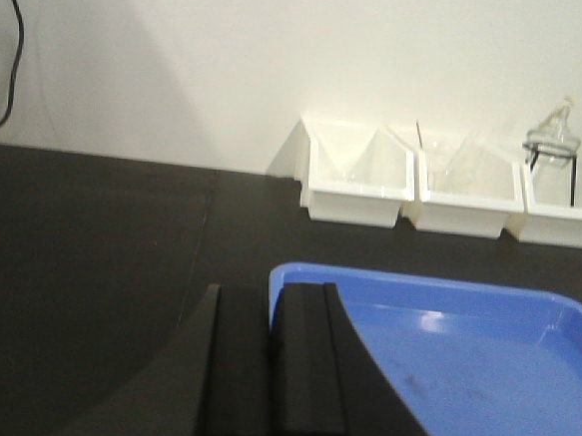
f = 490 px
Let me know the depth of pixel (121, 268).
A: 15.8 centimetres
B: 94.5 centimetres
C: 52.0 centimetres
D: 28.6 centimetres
C
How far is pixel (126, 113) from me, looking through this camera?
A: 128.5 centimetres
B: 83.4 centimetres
B
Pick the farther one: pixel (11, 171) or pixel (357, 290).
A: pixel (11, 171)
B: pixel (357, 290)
A
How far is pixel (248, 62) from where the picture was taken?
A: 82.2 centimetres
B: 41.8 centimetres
A
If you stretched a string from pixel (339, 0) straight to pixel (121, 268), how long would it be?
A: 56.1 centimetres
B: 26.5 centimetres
A
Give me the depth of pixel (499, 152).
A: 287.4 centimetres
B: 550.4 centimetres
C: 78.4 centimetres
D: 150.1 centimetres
C
